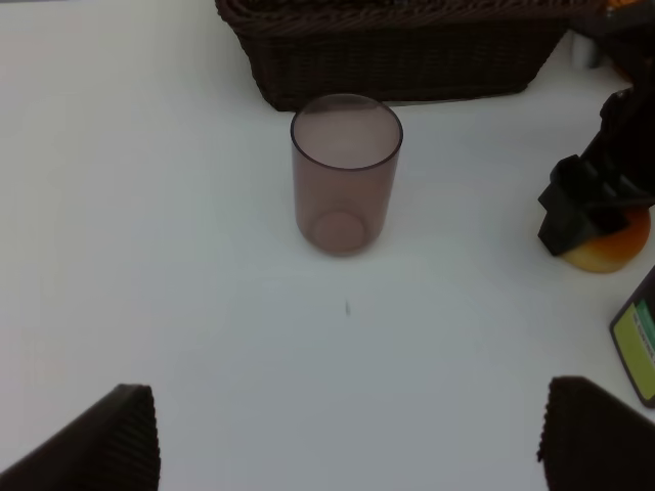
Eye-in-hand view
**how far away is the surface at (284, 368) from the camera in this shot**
38 cm

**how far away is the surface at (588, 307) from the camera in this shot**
42 cm

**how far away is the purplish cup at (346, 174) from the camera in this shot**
35 cm

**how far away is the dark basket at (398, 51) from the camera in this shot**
48 cm

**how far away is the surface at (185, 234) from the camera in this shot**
44 cm

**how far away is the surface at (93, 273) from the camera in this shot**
42 cm

